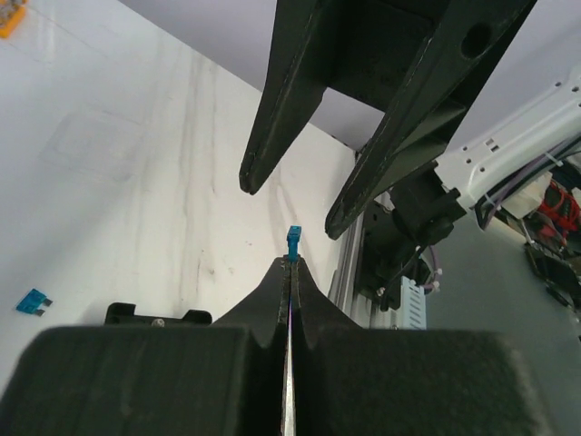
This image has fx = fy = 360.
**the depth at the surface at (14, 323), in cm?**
~27.4 centimeters.

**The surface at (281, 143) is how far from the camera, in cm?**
~15.6 centimeters.

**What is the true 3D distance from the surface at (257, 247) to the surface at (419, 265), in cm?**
~27.9 centimeters.

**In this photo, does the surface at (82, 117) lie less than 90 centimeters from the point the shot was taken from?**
Yes.

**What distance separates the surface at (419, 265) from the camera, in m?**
~0.565 meters.

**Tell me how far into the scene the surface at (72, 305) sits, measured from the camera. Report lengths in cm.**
~30.2 centimeters.

